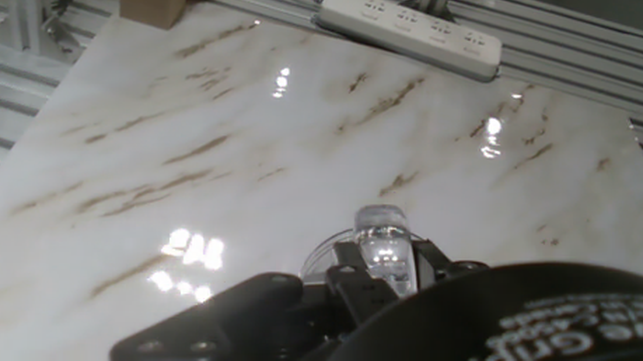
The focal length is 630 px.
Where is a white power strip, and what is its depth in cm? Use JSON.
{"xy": [443, 44], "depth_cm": 75.0}
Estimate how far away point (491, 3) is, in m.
0.914
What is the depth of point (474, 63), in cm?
74.3
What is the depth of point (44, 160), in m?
0.537
